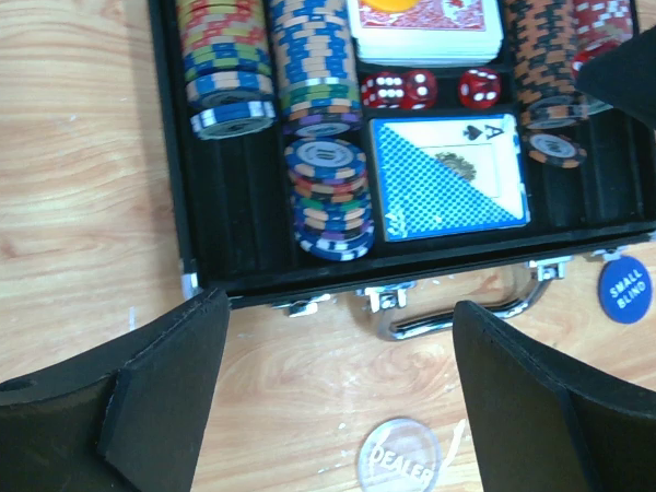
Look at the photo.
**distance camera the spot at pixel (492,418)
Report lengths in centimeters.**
About 10.8 centimeters.

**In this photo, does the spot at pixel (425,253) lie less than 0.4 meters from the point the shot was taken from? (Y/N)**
Y.

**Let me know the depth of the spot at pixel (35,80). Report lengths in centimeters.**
About 22.9 centimeters.

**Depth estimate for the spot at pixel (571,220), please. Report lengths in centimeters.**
About 29.0 centimeters.

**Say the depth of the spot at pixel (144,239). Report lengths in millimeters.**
About 239 millimeters.

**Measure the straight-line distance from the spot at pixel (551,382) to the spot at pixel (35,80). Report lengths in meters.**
About 0.254 meters.

